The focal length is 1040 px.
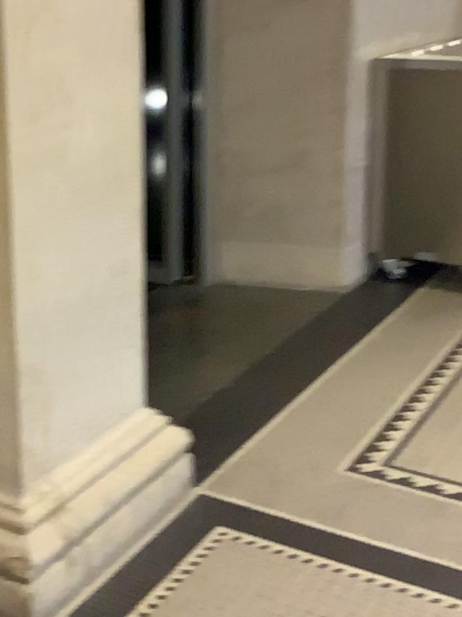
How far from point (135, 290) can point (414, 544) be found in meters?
0.96

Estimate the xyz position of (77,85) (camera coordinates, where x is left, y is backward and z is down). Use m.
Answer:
(0.36, -2.39, -0.52)

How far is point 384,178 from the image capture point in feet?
15.3

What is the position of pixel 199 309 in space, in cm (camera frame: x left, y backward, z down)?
(13, -443, 0)

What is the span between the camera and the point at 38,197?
7.67 ft

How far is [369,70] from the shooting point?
14.9 ft

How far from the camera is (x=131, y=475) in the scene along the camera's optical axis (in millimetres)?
2808

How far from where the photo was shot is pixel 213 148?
14.9 ft

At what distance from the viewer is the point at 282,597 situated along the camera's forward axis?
254 cm

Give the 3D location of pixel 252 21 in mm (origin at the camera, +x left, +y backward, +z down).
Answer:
(-97, -4335, -1212)

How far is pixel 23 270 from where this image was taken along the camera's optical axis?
7.57ft

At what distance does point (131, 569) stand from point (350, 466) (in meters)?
0.81

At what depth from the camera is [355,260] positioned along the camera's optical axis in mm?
4755

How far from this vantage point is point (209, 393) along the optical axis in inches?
142
